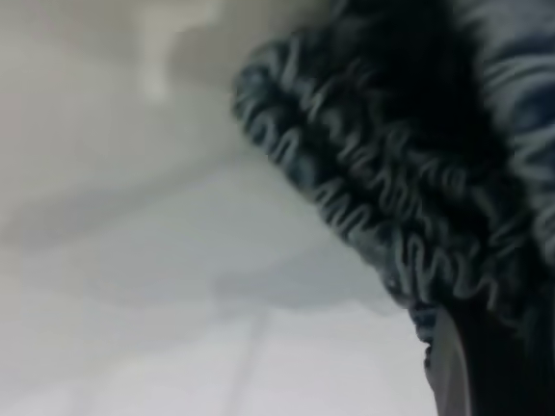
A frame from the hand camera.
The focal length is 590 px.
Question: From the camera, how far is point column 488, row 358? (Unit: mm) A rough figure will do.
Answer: 101 mm

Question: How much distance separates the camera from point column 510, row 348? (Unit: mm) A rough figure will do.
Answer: 105 mm

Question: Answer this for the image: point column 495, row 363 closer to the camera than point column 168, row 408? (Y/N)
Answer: Y

